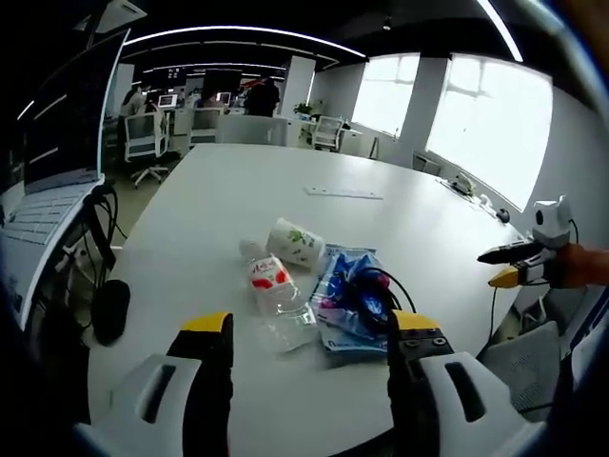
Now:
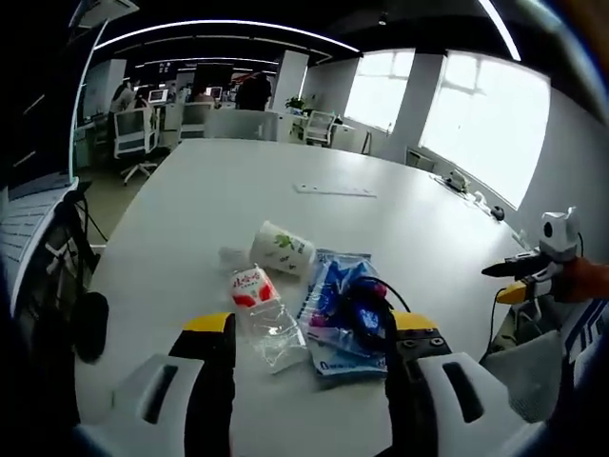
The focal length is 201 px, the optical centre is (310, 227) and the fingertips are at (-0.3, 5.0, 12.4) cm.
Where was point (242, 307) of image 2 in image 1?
[260, 289]
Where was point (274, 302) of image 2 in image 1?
[288, 285]
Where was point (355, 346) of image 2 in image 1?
[360, 327]
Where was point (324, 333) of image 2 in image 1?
[332, 315]
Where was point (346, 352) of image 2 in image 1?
[352, 334]
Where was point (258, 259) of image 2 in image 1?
[273, 251]
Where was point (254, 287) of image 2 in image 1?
[272, 272]
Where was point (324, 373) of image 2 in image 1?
[333, 349]
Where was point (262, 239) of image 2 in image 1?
[276, 236]
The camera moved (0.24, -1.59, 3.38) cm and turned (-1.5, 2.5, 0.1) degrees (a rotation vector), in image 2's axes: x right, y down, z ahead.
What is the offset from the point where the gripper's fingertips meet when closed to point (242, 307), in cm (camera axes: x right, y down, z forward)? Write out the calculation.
In image 1: (260, 289)
Lens distortion: too large to triangulate
Depth by eye ≈ 18.8 cm
Right of the camera ≈ -7.1 cm
Down from the camera ≈ 8.3 cm
From the fingertips = (right, down, depth) - fingertips = (-7.1, 8.3, 18.8) - (-0.3, 5.0, 12.4) = (-6.8, 3.3, 6.4) cm
Would closing now pinch that exact spot? no
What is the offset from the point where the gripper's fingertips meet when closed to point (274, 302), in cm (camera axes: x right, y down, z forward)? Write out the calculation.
In image 1: (288, 285)
Lens distortion: too large to triangulate
Depth by eye ≈ 19.9 cm
Right of the camera ≈ -3.8 cm
Down from the camera ≈ 7.9 cm
From the fingertips = (right, down, depth) - fingertips = (-3.8, 7.9, 19.9) - (-0.3, 5.0, 12.4) = (-3.5, 2.9, 7.5) cm
Would closing now pinch that exact spot? no
